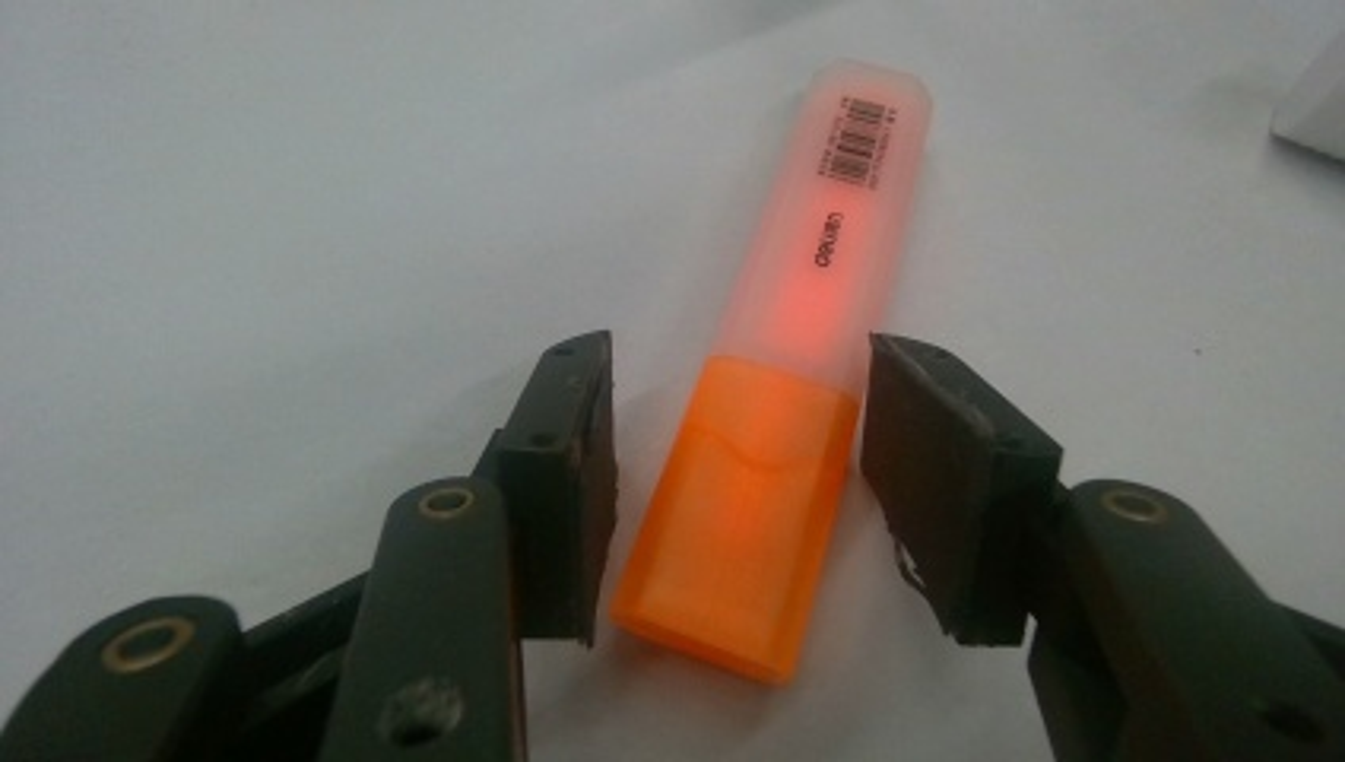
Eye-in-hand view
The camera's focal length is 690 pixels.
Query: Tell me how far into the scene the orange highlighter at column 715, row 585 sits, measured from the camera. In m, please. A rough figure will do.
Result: Relative to the camera, the orange highlighter at column 715, row 585 sits at a depth of 0.08 m.
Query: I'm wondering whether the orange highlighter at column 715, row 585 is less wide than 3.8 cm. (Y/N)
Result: Y
